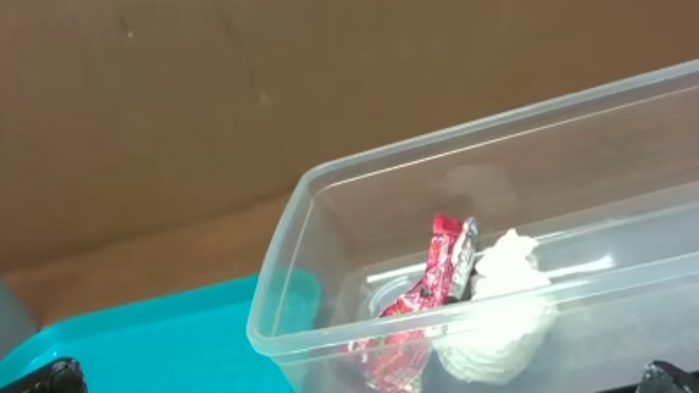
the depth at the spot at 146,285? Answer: around 58.7 cm
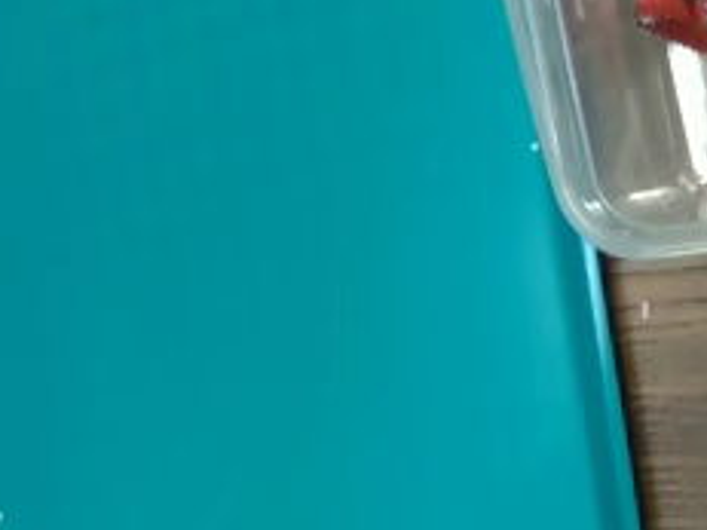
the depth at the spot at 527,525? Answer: around 33.3 cm
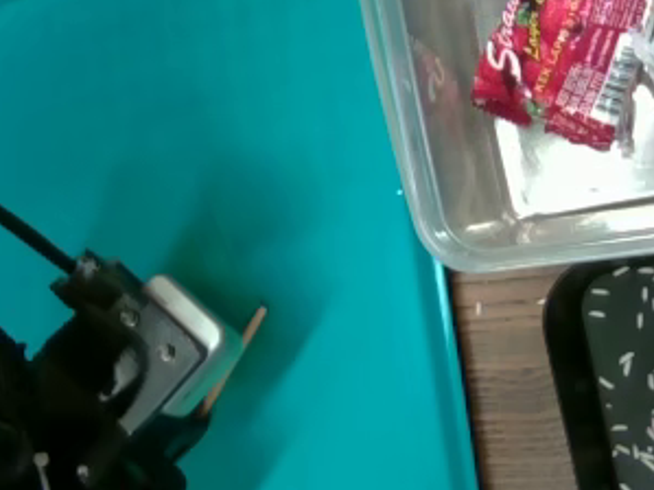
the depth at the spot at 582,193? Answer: around 29.3 cm
